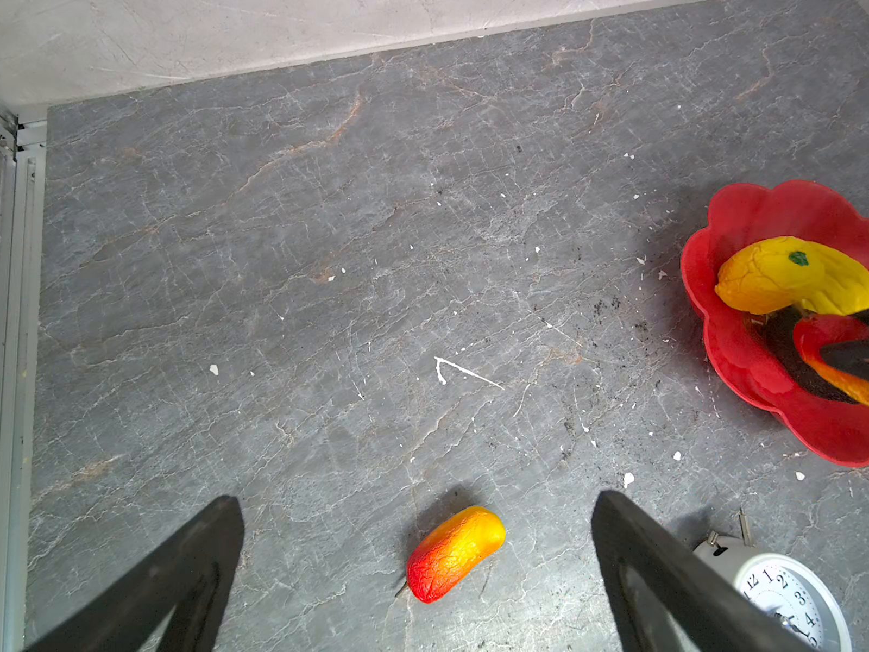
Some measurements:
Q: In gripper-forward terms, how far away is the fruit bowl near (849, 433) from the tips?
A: About 6.7 in, forward only.
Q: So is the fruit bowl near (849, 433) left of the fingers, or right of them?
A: Right, no doubt.
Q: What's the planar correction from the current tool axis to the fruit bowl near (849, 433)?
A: Shift 14.6 in to the right and 5.5 in down.
